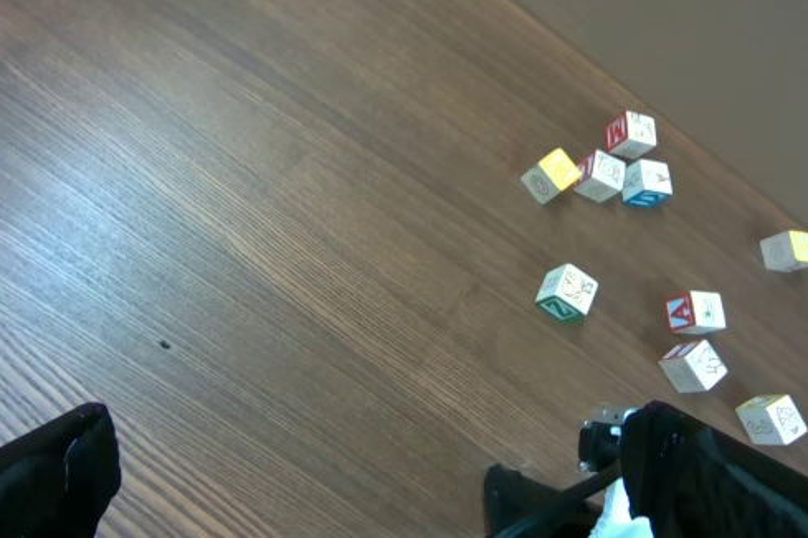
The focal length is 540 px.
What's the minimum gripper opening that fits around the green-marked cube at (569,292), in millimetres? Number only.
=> 39
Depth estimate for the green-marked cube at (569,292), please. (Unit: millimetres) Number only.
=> 401
